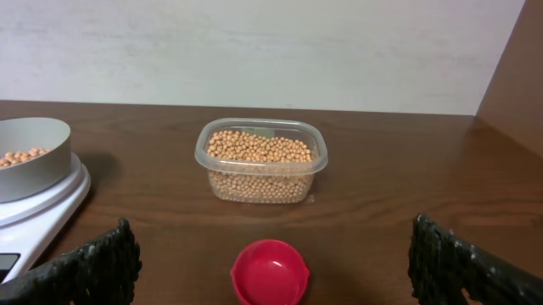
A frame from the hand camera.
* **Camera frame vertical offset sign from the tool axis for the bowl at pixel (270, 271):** down
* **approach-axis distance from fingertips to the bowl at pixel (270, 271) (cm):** 11.2
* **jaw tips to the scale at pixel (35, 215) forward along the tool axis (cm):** 15.8
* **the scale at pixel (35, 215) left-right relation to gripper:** left
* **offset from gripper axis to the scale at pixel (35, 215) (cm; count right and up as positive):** -24.6, -10.9
